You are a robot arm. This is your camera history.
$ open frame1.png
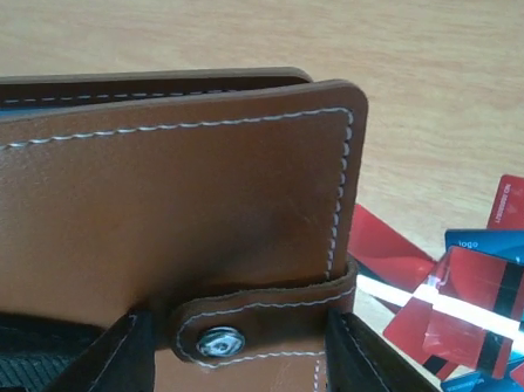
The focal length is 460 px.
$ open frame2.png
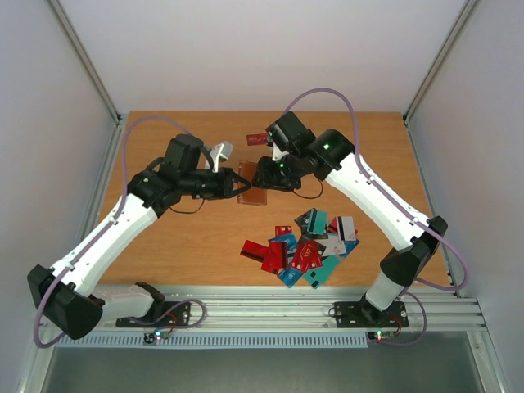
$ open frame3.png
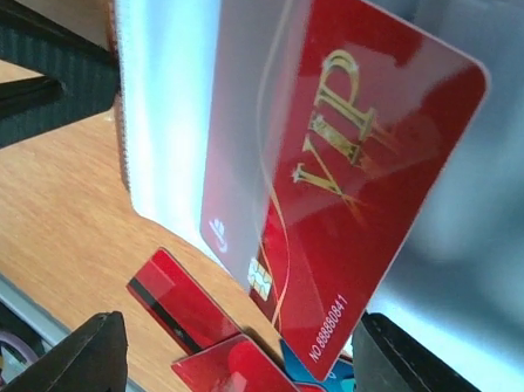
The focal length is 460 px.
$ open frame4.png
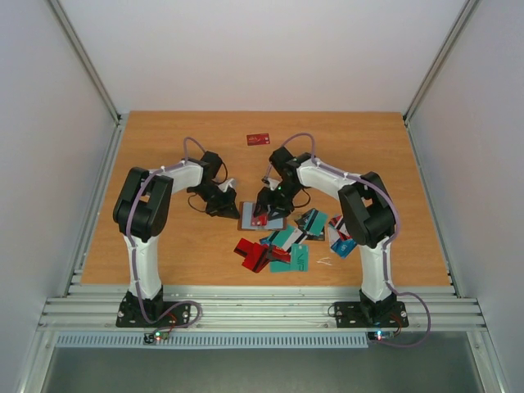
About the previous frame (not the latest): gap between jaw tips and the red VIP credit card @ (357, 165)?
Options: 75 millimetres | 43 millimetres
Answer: 43 millimetres
